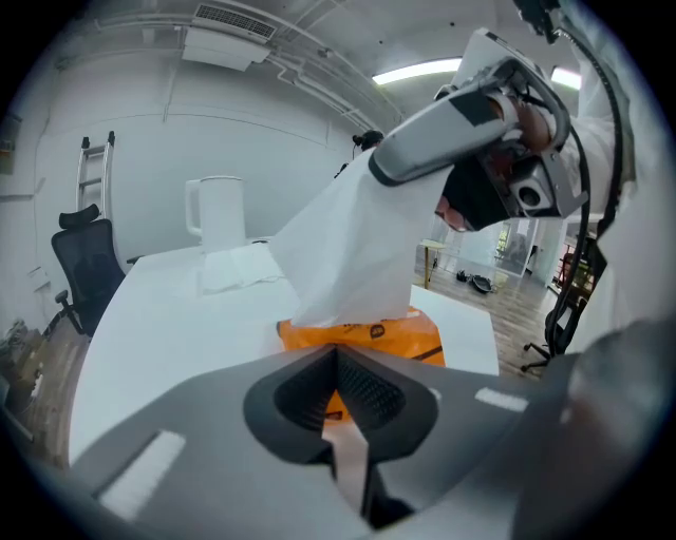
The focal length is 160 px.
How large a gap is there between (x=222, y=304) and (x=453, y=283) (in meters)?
2.874

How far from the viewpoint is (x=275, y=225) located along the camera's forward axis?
2262 mm

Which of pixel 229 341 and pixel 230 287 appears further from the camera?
pixel 230 287

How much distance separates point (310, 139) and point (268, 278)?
277.8cm

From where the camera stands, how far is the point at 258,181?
6.105ft

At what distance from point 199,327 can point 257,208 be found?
222.6 cm

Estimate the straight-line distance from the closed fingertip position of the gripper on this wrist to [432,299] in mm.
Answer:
251

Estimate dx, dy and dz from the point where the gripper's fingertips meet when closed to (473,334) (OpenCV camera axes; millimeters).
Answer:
(201, 45, 76)

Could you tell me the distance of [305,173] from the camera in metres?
2.297

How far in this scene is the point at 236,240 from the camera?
448mm

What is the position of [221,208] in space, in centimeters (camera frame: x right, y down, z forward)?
(-32.6, -17.7, 38.5)

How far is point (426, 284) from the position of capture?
1521 mm

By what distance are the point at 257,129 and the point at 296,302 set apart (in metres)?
2.480

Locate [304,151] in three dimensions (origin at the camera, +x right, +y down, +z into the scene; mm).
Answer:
(-472, -1853, 2132)

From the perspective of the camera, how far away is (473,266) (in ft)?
10.997

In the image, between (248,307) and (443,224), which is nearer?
(248,307)

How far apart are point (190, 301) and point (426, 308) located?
0.394 meters

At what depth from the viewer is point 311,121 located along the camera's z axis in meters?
1.986

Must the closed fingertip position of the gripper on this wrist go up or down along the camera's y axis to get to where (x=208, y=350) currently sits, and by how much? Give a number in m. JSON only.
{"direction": "down", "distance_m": 0.037}

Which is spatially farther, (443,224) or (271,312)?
(443,224)

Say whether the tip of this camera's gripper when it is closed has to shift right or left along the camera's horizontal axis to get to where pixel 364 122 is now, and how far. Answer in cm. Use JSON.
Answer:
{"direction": "right", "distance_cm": 52.2}

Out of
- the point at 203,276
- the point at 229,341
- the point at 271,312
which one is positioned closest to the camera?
the point at 229,341

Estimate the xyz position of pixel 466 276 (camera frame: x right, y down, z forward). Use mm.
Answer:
(2296, 124, 2336)

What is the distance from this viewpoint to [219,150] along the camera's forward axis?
136.9 centimetres

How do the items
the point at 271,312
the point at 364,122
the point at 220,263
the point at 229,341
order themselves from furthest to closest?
1. the point at 364,122
2. the point at 220,263
3. the point at 271,312
4. the point at 229,341

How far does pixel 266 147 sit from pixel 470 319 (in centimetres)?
258.5

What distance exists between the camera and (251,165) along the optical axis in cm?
171.6
